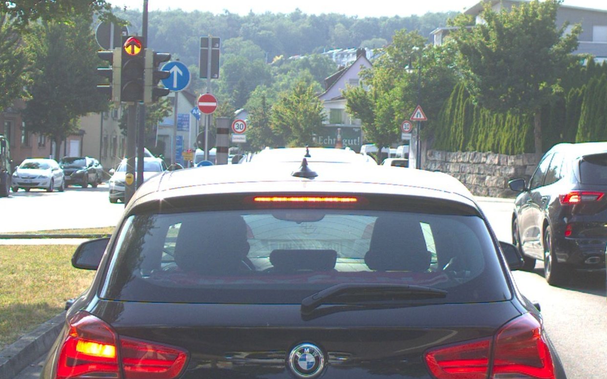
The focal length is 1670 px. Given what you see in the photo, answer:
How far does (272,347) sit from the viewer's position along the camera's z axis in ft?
16.0

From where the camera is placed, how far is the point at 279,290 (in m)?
5.21

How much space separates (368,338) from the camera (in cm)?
498

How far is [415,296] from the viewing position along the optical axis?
524 cm

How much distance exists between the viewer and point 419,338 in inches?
194

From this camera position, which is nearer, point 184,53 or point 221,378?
point 221,378

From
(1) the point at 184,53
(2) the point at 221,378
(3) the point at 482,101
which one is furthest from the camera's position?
(3) the point at 482,101

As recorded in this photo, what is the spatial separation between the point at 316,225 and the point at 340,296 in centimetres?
34

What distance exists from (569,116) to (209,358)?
199 feet

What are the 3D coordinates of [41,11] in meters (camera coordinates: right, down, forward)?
(-2.78, -1.87, 17.77)

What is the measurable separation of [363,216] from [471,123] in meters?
73.6

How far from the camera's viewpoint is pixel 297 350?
15.9ft

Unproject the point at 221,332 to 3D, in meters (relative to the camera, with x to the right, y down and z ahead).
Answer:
(-0.24, 0.42, 4.91)

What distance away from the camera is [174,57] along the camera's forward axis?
2891 centimetres

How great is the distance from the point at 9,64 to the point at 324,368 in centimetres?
7249

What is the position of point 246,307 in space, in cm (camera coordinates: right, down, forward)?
(-17, 35, 498)

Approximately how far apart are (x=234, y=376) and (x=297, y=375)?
18 centimetres

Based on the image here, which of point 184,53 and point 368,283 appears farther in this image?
point 184,53

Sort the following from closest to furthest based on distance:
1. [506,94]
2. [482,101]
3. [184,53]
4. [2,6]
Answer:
[2,6] → [184,53] → [506,94] → [482,101]

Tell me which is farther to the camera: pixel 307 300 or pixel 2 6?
pixel 2 6

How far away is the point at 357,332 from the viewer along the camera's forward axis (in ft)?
16.3

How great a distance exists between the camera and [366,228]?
205 inches

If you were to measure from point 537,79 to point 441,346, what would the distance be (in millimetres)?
57243
